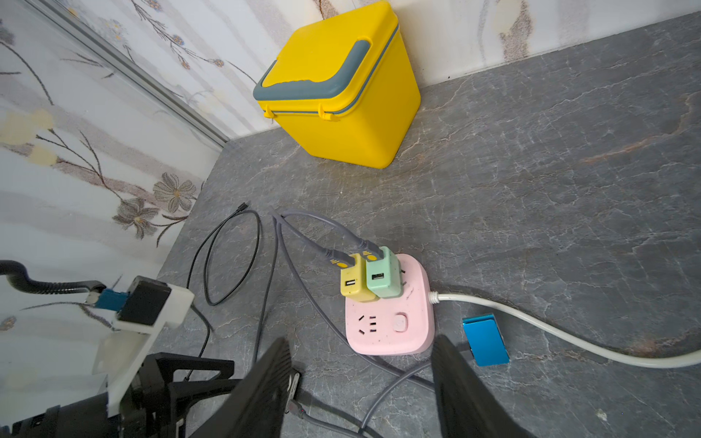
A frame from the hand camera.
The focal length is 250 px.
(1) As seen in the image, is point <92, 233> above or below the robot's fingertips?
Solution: In the image, point <92, 233> is above the robot's fingertips.
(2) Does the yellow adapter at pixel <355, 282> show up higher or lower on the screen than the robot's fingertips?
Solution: The yellow adapter at pixel <355, 282> is higher in the picture.
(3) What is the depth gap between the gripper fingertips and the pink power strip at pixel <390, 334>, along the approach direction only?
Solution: To be level with the pink power strip at pixel <390, 334>, the gripper must still advance 4.5 inches.
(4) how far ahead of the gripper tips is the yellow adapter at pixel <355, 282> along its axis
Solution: Depth-wise, along the approach, the yellow adapter at pixel <355, 282> lies in front of the fingers by 5.2 inches.
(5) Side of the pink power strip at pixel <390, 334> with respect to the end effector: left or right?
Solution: The lateral correction needed for the pink power strip at pixel <390, 334> is to the right.
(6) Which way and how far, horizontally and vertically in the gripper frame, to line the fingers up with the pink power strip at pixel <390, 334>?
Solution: To center the pink power strip at pixel <390, 334> on the tool axis, the gripper moves 1.4 inches right and 5.2 inches down.
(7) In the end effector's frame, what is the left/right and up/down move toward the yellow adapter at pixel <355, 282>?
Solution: The alignment correction needed for the yellow adapter at pixel <355, 282> in the end effector's frame is 0.1 inches left and 3.3 inches down.
